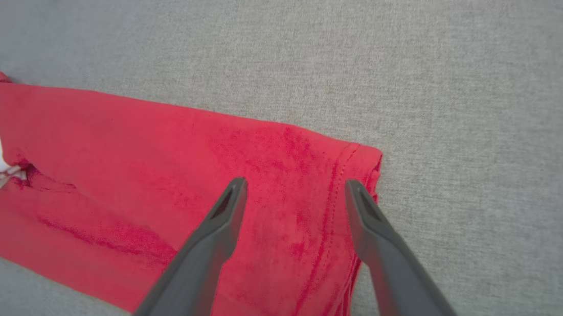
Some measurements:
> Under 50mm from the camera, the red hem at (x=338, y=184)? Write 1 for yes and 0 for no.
0
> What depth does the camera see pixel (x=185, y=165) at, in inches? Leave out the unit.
6.3
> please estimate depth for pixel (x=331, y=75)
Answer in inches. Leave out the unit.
6.5
